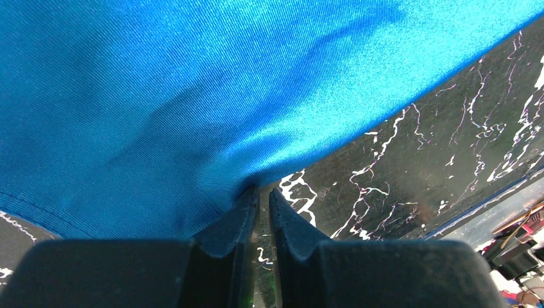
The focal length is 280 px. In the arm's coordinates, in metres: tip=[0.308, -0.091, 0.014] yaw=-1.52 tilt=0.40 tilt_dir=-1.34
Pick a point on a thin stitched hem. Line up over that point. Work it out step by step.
Thin stitched hem: pixel (17, 199)
Spot straight below the gripper: (261, 186)
Error right in the picture ≈ -0.091 m
Error up in the picture ≈ 0.042 m (as if seen from straight overhead; perspective puts the point's pixel below the landing spot)
Picture right, in the arm's axes = (cos(yaw), sin(yaw)) = (cos(-1.52), sin(-1.52)) = (0.051, -0.999)
Picture up, in the arm's axes = (-sin(yaw), cos(yaw)) = (0.999, 0.051)
Move = error right · picture right + error up · picture up = -0.091 · (0.051, -0.999) + 0.042 · (0.999, 0.051) = (0.037, 0.093) m
New position = tip + move = (0.308, -0.091) + (0.037, 0.093) = (0.345, 0.002) m
Distance to move = √(0.037² + 0.093²) = 0.100 m
Lined up before moving (within 0.02 m)? 0.100 ≥ 0.02, so no
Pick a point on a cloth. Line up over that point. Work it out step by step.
Cloth: pixel (178, 99)
Spot straight below the gripper: (261, 186)
Error right in the picture ≈ -0.030 m
Error up in the picture ≈ 0.065 m
Picture right, in the arm's axes = (cos(yaw), sin(yaw)) = (cos(-1.52), sin(-1.52)) = (0.051, -0.999)
Picture up, in the arm's axes = (-sin(yaw), cos(yaw)) = (0.999, 0.051)
Move = error right · picture right + error up · picture up = -0.030 · (0.051, -0.999) + 0.065 · (0.999, 0.051) = (0.063, 0.033) m
New position = tip + move = (0.308, -0.091) + (0.063, 0.033) = (0.371, -0.058) m
Distance to move = √(0.063² + 0.033²) = 0.071 m
Lined up before moving (within 0.02 m)? 0.071 ≥ 0.02, so no
